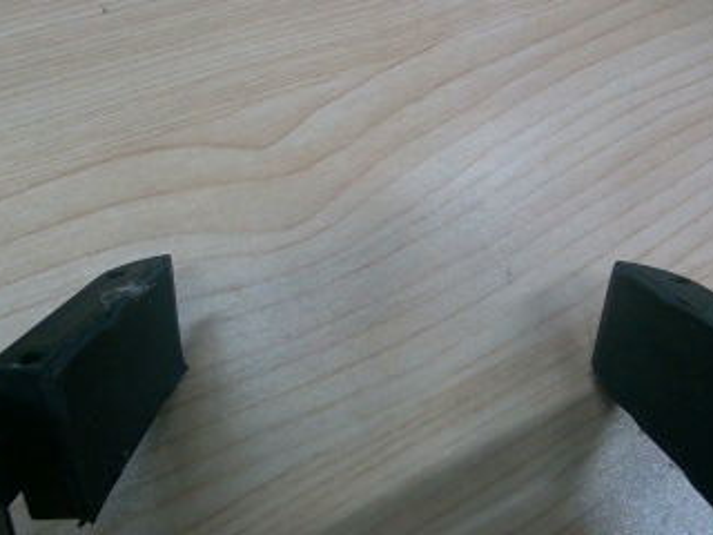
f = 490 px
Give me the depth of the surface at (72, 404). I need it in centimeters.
6.1 cm.

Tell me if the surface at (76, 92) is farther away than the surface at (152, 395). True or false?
True.

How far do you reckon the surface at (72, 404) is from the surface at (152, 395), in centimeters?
1.9 cm.

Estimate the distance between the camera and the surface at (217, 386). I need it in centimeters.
9.9 cm.

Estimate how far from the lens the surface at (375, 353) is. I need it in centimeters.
10.2 cm.

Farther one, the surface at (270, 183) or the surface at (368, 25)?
The surface at (368, 25).

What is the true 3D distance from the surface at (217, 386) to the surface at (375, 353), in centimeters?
3.3 cm.

